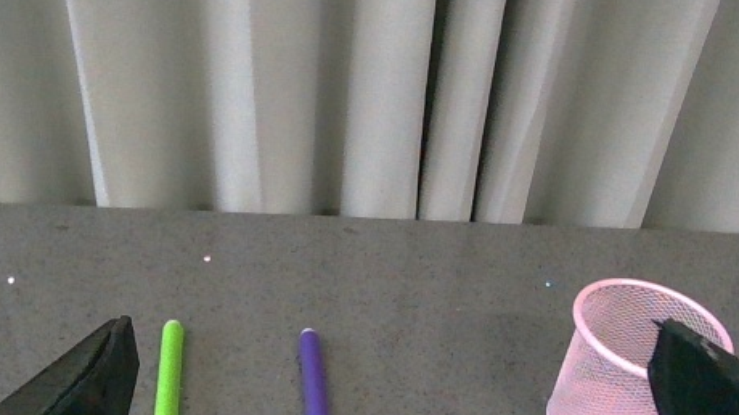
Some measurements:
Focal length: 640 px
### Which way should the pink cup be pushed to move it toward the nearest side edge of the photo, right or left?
Right

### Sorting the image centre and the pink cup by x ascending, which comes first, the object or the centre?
The centre

